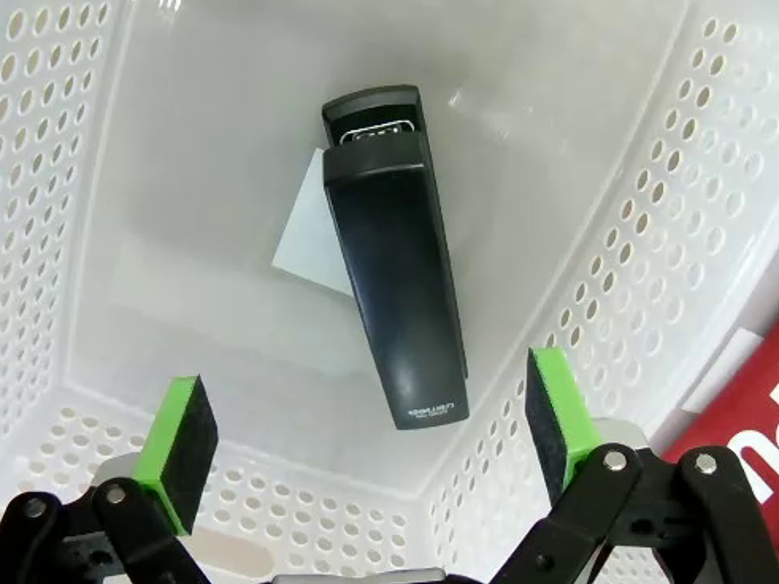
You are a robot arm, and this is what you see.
What does the stapler measure across in cm? A rough figure will do.
3 centimeters

Estimate the camera's range to the stapler. Measure in cm. A rough figure will do.
16 centimeters

